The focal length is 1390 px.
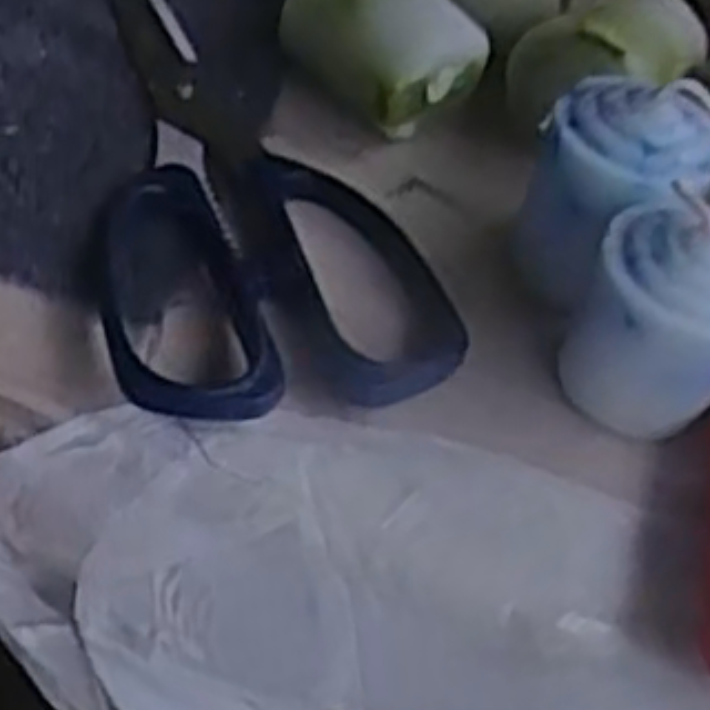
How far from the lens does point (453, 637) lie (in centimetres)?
28.6

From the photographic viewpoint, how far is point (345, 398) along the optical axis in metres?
0.305

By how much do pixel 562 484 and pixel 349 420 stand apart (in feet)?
0.153

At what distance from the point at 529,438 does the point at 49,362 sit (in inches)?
4.18

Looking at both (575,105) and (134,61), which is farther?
(134,61)

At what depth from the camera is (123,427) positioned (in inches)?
11.58

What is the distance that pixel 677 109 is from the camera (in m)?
0.315

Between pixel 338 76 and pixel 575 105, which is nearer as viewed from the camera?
pixel 575 105

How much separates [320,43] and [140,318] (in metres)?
0.094

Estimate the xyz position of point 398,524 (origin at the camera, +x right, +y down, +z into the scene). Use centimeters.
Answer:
(0.9, 3.5, 29.0)

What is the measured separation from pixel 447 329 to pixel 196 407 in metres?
0.062

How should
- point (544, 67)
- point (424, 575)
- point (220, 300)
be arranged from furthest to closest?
point (544, 67)
point (220, 300)
point (424, 575)

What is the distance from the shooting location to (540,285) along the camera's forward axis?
1.087 feet

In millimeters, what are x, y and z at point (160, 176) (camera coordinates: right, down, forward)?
(-47, -43, 333)

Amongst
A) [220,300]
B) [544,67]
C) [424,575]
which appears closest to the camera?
[424,575]

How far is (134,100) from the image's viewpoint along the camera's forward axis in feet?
1.155

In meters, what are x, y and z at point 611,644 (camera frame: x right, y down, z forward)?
(0.049, 0.057, 0.280)

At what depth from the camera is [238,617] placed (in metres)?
0.305

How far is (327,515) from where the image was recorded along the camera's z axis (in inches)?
11.32

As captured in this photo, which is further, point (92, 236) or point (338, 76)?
point (338, 76)

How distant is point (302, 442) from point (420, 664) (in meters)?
0.052

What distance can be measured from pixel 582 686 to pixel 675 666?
1.9cm

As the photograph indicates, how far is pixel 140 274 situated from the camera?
1.033 feet
